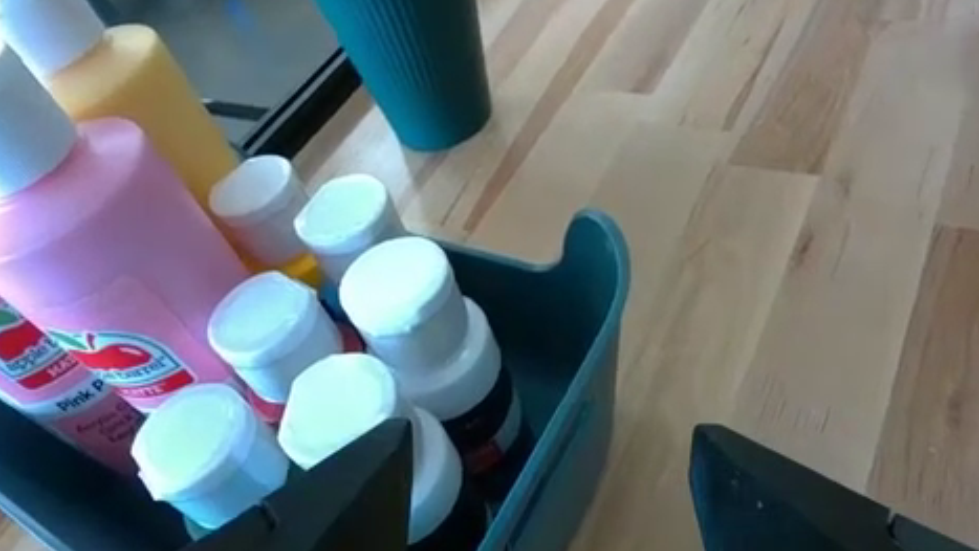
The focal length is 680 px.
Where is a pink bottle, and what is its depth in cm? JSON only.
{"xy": [84, 235], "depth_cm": 14.4}
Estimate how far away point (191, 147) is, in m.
0.203
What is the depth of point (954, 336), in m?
0.225
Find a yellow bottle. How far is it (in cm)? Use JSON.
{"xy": [107, 70], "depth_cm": 18.2}
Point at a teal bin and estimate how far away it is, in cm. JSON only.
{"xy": [552, 306], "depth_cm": 22.3}
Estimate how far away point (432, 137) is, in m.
0.355
